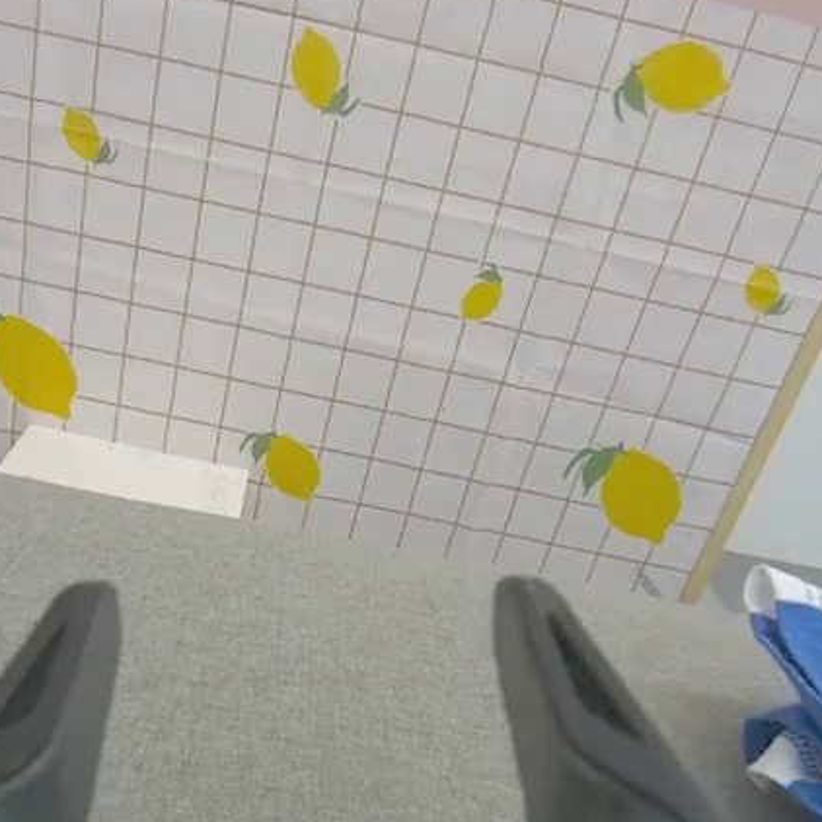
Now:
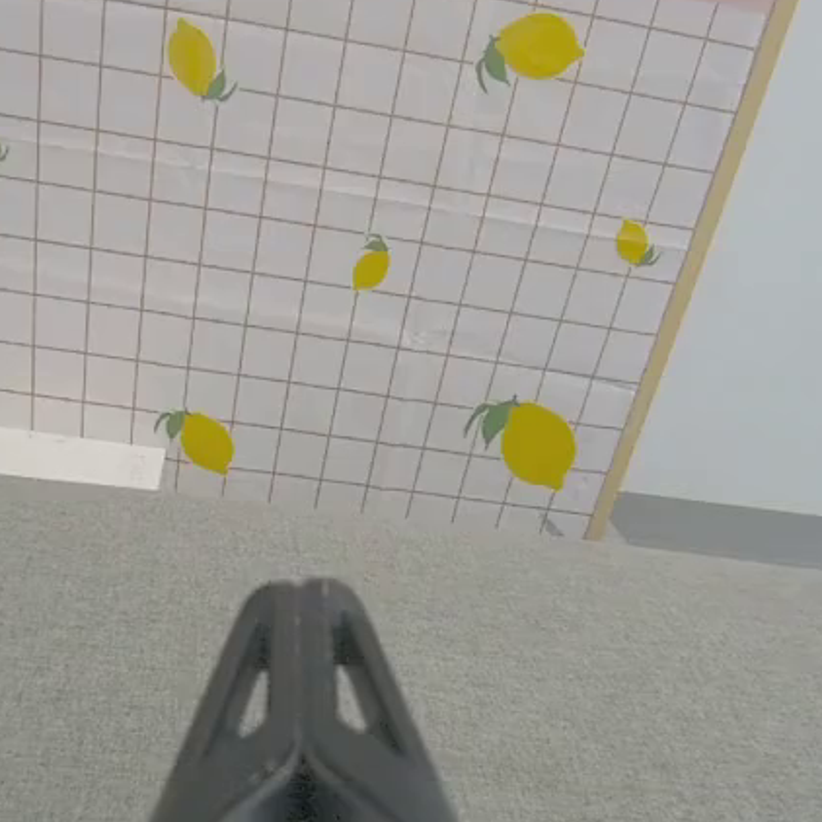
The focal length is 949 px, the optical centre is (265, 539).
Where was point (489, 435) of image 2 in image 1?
[590, 481]
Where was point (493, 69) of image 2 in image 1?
[632, 98]
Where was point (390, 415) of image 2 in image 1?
[487, 453]
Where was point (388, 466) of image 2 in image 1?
[480, 505]
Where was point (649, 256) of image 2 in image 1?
[780, 304]
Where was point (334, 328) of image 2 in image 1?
[437, 358]
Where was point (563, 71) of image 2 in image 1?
[706, 104]
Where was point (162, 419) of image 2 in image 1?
[249, 440]
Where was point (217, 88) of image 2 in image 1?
[339, 102]
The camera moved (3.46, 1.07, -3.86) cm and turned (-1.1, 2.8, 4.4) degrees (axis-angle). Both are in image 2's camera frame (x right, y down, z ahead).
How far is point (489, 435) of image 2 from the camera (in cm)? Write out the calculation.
In image 1: (590, 481)
Lens distortion: small
Corrected for the turn = (590, 481) rotated by (1.1, -2.8, -4.4) degrees = (534, 441)
Parallax in x = 534 - 489 = 45 px
Pixels from centre = 534 - 265 = 269 px
Depth = (focal length · move right - pixels from centre · move ahead) / parallax = (949 · 3.46 - 269 · (-3.86)) / 45 = (3283.54 - (-1038.34)) / 45 = 4321.88 / 45 = 96.0 cm
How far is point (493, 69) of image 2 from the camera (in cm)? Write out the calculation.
In image 1: (632, 98)
Lens distortion: small
Corrected for the turn = (632, 98) rotated by (1.1, -2.8, -4.4) degrees = (548, 58)
Parallax in x = 548 - 493 = 55 px
Pixels from centre = 548 - 265 = 283 px
Depth = (focal length · move right - pixels from centre · move ahead) / parallax = (949 · 3.46 - 283 · (-3.86)) / 55 = (3283.54 - (-1092.38)) / 55 = 4375.92 / 55 = 79.6 cm
